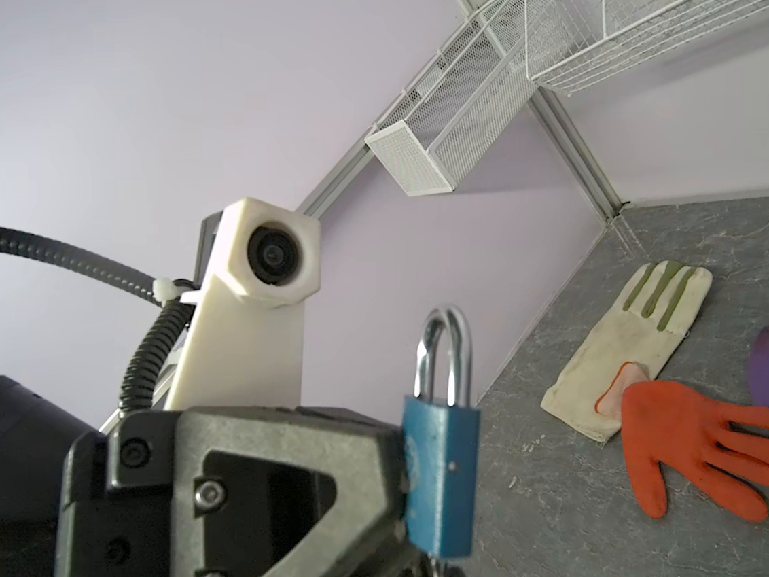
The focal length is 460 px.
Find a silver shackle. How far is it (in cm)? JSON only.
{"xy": [462, 384], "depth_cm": 9.0}
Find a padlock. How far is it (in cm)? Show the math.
Pixel: (439, 429)
Edge pixels: (403, 431), (478, 431)
Apparent size = 478 - 403 = 75 px
Physical size: about 1.5 cm
Depth = focal length * physical size / apparent size = 460 * 1.5 / 75 = 9.2 cm
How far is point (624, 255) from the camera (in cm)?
72.8
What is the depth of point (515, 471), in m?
0.60
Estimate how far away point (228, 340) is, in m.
0.16
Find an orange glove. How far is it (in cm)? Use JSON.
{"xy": [679, 431], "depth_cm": 45.1}
